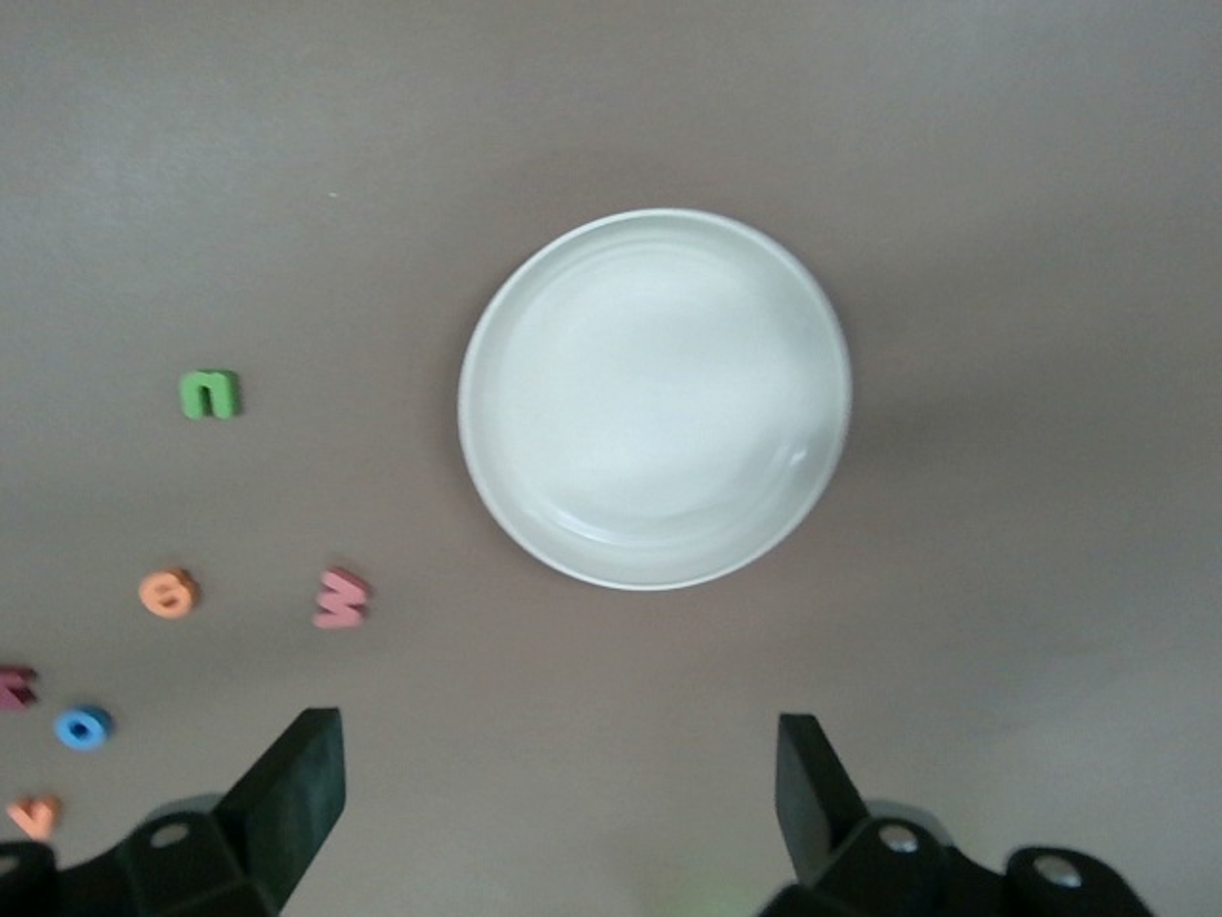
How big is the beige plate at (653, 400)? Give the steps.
Actual size: about 20.0 cm
Edges: (459, 400), (850, 400)
Size in the image = 850 - 459 = 391 px
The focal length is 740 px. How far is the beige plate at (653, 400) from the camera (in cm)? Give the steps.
Distance from the camera = focal length * actual size / size in the image = 740 * 20.0 / 391 = 37.9 cm
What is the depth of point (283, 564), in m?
0.410
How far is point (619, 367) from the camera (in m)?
0.386
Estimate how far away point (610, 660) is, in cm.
44.7
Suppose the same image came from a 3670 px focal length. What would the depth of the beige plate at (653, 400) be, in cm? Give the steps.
Distance from the camera = focal length * actual size / size in the image = 3670 * 20.0 / 391 = 187.7 cm
